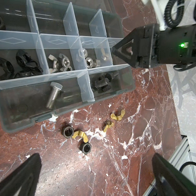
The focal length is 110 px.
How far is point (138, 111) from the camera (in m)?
0.392
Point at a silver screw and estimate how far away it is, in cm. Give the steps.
Location: (53, 94)
Opposite edges: (50, 109), (56, 83)
Size in pixels = sqrt((56 - 50)^2 + (109 - 83)^2) = 27 px
Physical size ≈ 5.1 cm
Depth = focal length * physical size / size in pixels = 110 * 5.1 / 27 = 20.8 cm
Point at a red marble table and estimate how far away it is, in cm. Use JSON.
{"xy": [128, 169], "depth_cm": 34.2}
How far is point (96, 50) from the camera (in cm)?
29.5
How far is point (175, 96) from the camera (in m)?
0.595
